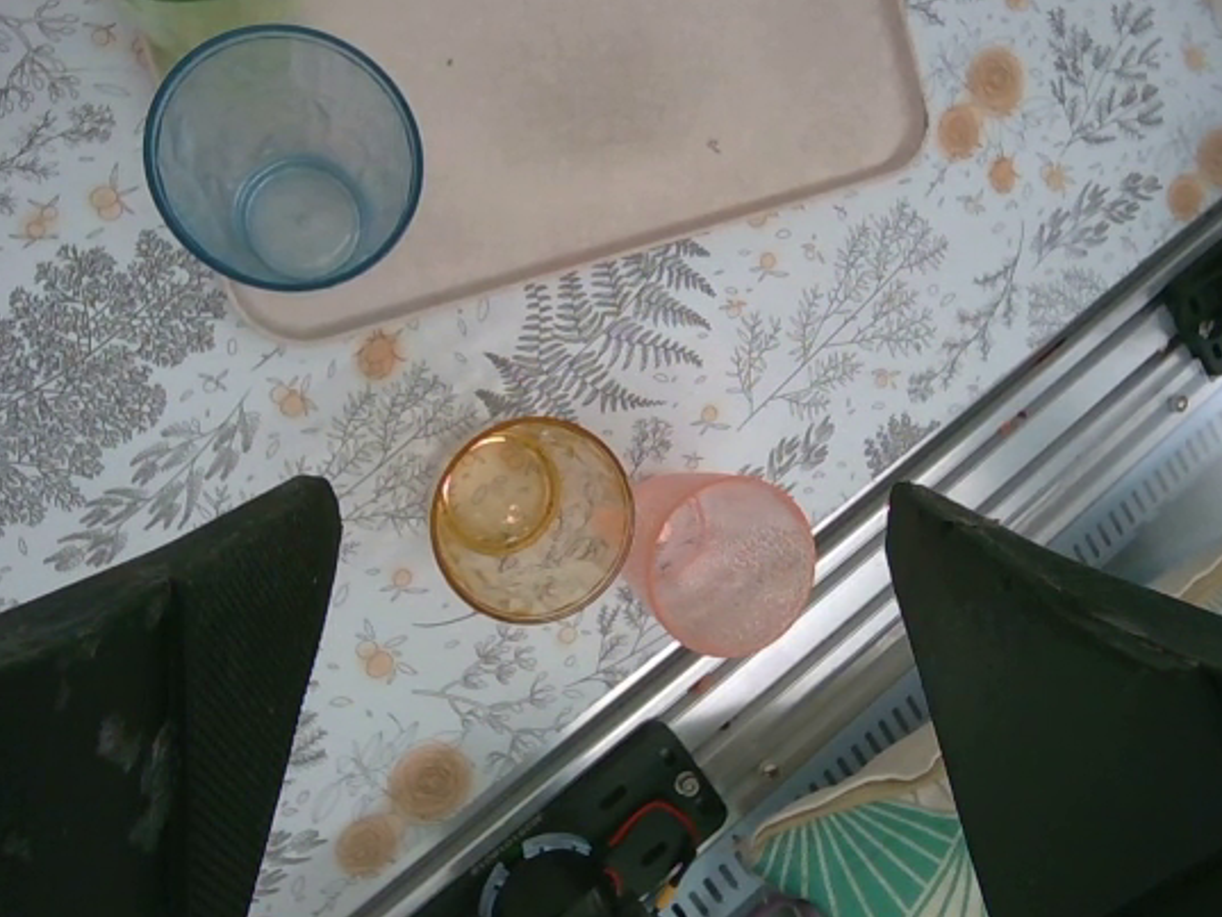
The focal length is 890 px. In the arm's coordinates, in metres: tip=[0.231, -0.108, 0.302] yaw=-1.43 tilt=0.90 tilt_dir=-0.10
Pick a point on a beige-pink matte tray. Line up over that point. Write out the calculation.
Beige-pink matte tray: pixel (642, 37)
Spot straight below the gripper: (465, 434)
Error right in the image ≈ 0.102 m
Error up in the image ≈ 0.198 m
Image right, in the arm's axes = (cos(yaw), sin(yaw)) = (cos(-1.43), sin(-1.43)) = (0.140, -0.990)
Image up, in the arm's axes = (-sin(yaw), cos(yaw)) = (0.990, 0.140)
Move = error right × image right + error up × image up = 0.102 × (0.140, -0.990) + 0.198 × (0.990, 0.140) = (0.210, -0.073) m
Target = tip + move = (0.231, -0.108) + (0.210, -0.073) = (0.441, -0.181) m
Distance to move = √(0.210² + (-0.073)²) = 0.222 m
Lined up before moving (within 0.02 m)? 0.222 ≥ 0.02, so no
